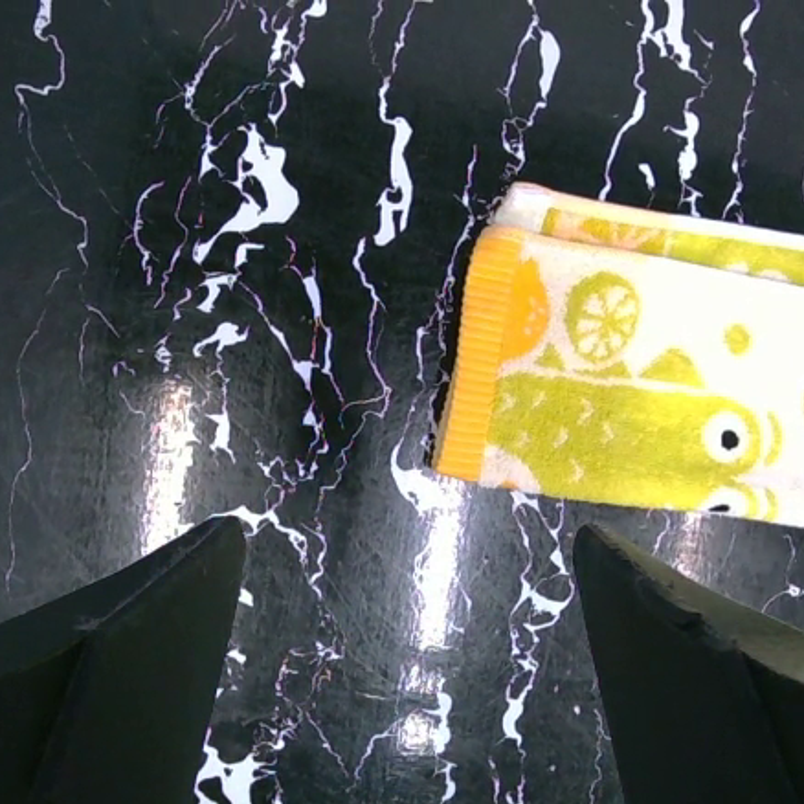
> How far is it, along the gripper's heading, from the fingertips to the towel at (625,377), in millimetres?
143 mm ahead.
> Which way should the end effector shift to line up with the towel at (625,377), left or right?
Confirmed: right.
